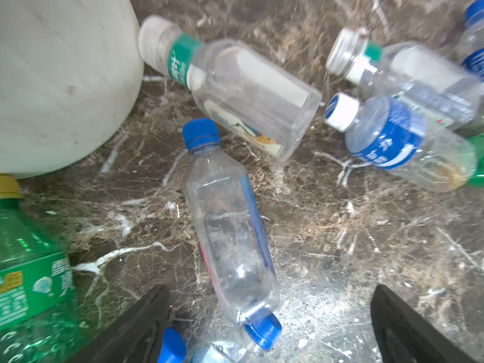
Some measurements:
Scanning the picture right to left like Arabic text, which would you reach first, the green bottle at (31, 329) or the blue-capped bottle at (398, 140)?
the blue-capped bottle
Suppose someone exchanges the positions of the green bottle at (31, 329) and the blue-capped bottle at (398, 140); where would the green bottle at (31, 329) sit relative to the blue-capped bottle at (398, 140) in the photo, right or left?
right
Dragging both straight at the camera, does the blue-capped bottle at (398, 140) reach it after the green bottle at (31, 329)?
yes
Rotate this image 180 degrees: would the blue-capped bottle at (398, 140) then appear lower than the green bottle at (31, 329)?
yes
